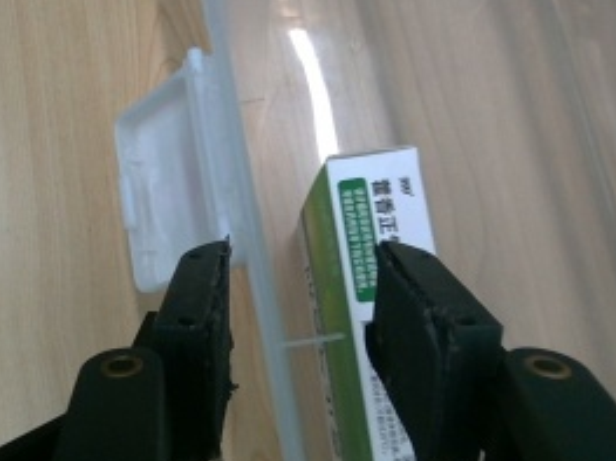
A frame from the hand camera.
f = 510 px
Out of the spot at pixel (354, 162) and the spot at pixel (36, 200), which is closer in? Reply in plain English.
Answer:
The spot at pixel (354, 162), I think.
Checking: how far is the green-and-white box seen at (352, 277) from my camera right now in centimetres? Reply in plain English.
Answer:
It's about 14.6 centimetres away.
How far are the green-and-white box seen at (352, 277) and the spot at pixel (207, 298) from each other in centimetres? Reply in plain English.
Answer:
Best guess: 7.3 centimetres.
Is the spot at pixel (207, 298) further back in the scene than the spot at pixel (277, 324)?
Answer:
no
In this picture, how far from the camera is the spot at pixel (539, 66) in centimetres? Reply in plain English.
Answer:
Approximately 27.6 centimetres.
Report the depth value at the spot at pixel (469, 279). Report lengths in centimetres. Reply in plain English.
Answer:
The depth is 24.8 centimetres.
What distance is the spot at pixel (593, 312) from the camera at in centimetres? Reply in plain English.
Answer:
I'd say 25.0 centimetres.
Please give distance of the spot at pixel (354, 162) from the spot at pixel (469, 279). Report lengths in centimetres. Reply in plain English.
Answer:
~12.1 centimetres
